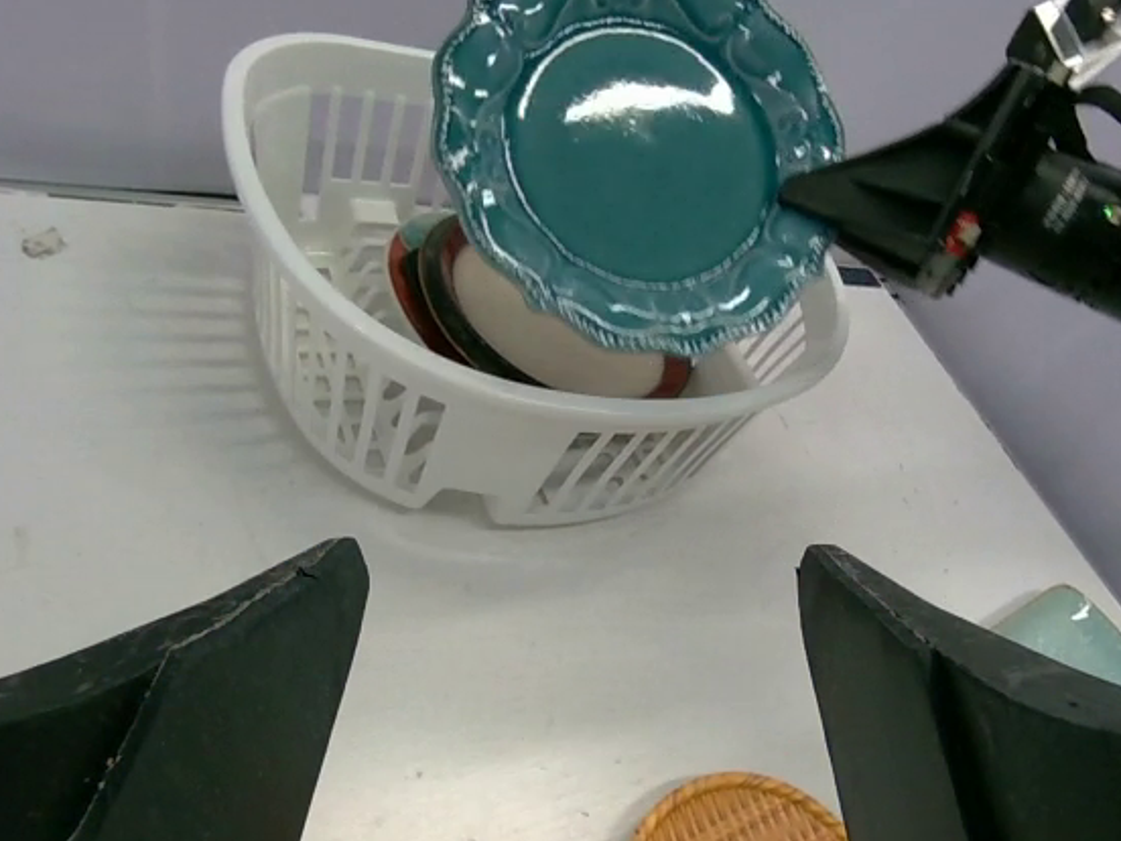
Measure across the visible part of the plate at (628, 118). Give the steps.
Physical size ≈ 18.8 cm
Opposite edges: (437, 165), (823, 165)
Size in the image = 823 - 437 = 386 px
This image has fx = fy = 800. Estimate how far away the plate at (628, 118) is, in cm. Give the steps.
Depth = focal length · physical size / size in the image = 800 · 18.8 / 386 = 39.0 cm
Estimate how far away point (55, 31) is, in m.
0.508
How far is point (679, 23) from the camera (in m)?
0.395
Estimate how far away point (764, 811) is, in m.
0.461
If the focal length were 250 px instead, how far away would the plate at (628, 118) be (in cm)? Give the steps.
Depth = focal length · physical size / size in the image = 250 · 18.8 / 386 = 12.2 cm
